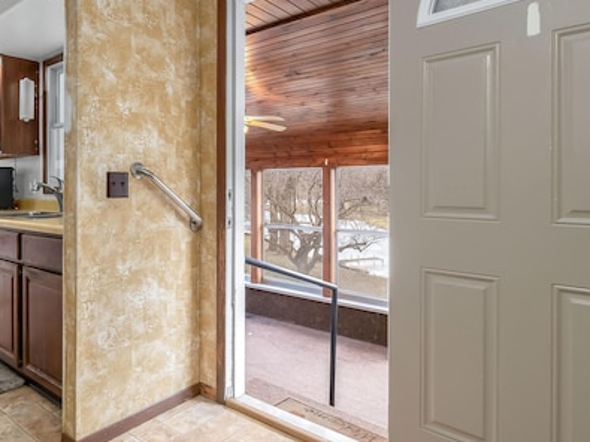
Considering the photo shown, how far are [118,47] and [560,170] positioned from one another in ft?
5.55

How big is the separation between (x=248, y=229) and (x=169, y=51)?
5.16 metres

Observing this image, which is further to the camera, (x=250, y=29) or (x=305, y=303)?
(x=305, y=303)

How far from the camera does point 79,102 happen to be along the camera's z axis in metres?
1.64

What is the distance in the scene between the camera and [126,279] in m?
1.89

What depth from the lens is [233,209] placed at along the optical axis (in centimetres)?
219

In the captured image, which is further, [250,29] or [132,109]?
[250,29]

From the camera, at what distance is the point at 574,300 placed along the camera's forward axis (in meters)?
1.37

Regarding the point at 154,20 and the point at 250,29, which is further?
the point at 250,29

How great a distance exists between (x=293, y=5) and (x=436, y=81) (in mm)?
1342

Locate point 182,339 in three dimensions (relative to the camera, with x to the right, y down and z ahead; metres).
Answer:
(-0.58, 0.61, 2.20)

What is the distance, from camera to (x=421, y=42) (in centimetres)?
154

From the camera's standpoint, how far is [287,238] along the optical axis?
7.01 meters

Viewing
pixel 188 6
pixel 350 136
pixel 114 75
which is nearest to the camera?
pixel 114 75

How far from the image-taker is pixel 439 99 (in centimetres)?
152

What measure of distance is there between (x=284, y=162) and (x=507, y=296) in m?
4.95

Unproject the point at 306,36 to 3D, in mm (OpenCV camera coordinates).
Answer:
(66, -1225, 2871)

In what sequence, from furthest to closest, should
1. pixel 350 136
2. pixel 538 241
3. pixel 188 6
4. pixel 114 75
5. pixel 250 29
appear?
pixel 350 136 → pixel 250 29 → pixel 188 6 → pixel 114 75 → pixel 538 241

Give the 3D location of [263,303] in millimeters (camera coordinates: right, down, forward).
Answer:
(-510, 1241, 6623)

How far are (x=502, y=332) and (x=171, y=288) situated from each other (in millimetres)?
1411

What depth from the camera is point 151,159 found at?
197 cm

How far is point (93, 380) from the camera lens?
70.1 inches

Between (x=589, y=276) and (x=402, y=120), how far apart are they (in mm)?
713
